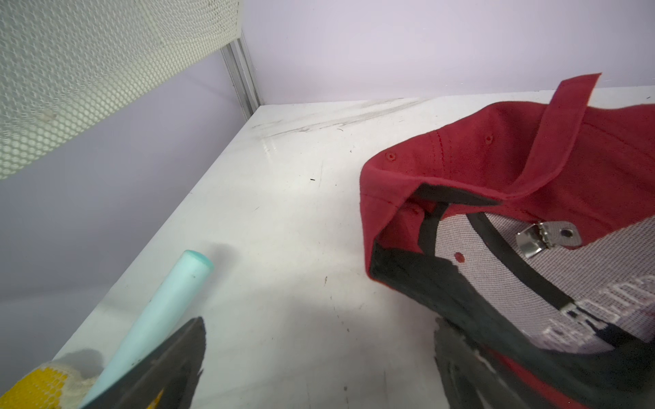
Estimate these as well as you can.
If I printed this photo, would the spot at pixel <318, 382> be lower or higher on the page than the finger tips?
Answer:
Lower.
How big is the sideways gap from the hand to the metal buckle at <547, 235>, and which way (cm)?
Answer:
Right: 15.5 cm.
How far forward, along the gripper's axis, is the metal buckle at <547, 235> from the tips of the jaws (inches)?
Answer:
Roughly 2.7 in.
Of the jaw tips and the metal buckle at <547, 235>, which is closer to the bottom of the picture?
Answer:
The jaw tips.
